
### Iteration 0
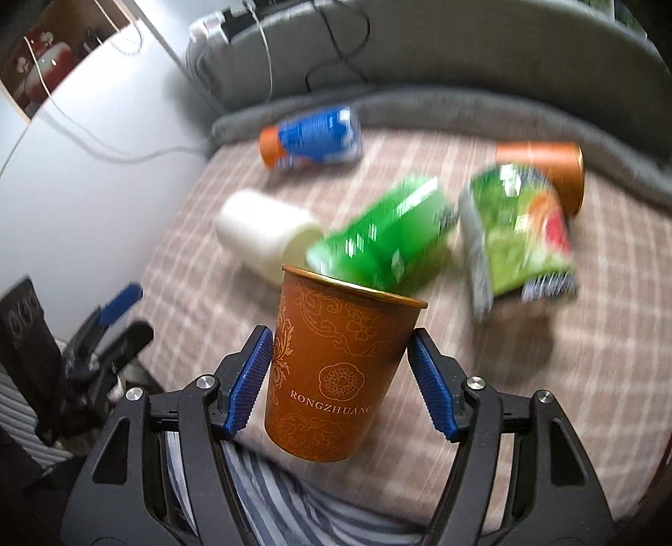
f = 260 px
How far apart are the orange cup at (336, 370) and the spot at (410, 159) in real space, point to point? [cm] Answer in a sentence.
They're about 26.9cm apart.
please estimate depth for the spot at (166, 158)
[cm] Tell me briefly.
Somewhere near 43.4cm.
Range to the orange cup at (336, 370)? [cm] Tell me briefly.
Depth: 8.9cm.

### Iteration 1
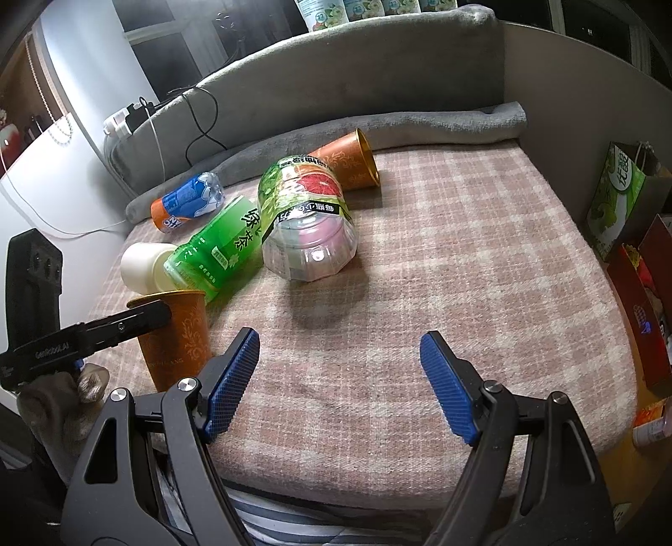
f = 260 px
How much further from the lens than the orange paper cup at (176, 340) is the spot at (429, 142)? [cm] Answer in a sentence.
My estimate is 16.2cm.
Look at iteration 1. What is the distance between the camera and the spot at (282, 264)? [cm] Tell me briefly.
Roughly 20.8cm.
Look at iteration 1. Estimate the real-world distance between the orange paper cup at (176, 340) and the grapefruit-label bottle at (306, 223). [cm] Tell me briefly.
About 13.0cm, straight-line.
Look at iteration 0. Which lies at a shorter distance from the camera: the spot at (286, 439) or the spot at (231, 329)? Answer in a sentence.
Pretty sure it's the spot at (286, 439).
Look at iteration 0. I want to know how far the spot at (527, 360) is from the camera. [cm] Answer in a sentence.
It's 15.1cm away.
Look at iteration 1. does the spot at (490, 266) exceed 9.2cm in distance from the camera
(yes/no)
Yes.
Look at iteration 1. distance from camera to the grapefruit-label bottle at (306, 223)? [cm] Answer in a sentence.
It's about 18.5cm away.
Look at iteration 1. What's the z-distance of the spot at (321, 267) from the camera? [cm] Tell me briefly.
Somewhere near 22.5cm.
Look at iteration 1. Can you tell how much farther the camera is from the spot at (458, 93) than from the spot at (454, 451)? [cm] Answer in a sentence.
The spot at (458, 93) is farther by 17.6cm.
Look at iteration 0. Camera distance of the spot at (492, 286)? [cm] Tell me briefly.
Depth: 13.4cm.
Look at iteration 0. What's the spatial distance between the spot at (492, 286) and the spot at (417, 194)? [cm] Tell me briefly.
About 8.8cm, straight-line.
